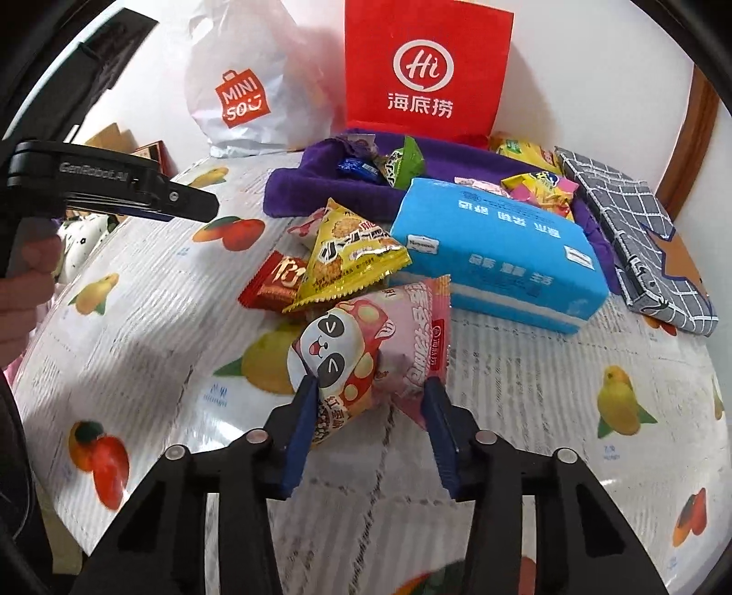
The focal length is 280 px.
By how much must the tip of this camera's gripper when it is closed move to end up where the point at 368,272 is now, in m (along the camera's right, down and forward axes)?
(-0.003, -0.056, 0.005)

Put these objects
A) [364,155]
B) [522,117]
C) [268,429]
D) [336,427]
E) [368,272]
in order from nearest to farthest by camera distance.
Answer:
[268,429]
[336,427]
[368,272]
[364,155]
[522,117]

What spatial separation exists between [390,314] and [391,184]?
20.9 centimetres

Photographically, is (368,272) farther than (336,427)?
Yes

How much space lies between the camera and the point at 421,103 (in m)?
0.32

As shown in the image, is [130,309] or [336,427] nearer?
[336,427]

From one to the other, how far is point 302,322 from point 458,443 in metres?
0.13

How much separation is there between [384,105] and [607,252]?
35.4 centimetres

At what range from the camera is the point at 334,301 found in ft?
0.46

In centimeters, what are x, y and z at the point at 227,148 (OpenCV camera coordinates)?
(-25.2, -28.4, 38.3)

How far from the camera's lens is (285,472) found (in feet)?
0.22

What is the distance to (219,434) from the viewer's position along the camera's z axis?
127 millimetres

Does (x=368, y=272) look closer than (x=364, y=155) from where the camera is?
Yes

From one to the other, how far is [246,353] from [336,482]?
0.309 feet

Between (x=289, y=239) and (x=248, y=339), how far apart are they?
0.351ft

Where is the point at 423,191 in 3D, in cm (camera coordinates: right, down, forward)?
(3.7, -8.6, 18.5)

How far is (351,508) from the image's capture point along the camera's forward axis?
0.11 m

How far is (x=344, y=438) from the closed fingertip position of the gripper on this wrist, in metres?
0.03

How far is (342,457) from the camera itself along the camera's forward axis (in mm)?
126

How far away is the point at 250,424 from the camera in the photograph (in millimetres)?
132

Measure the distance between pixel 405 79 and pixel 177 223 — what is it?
14.03 inches

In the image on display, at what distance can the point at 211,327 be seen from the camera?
175 millimetres

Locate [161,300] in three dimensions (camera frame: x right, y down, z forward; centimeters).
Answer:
(-17.9, -1.0, 19.0)

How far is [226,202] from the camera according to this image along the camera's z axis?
284 millimetres

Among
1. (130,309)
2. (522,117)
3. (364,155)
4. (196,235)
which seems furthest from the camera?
(522,117)

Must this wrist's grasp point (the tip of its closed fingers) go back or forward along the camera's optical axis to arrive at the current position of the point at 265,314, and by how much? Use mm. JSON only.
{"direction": "forward", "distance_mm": 56}

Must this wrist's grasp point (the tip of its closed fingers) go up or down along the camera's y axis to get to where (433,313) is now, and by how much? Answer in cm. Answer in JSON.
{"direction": "up", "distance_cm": 3.6}
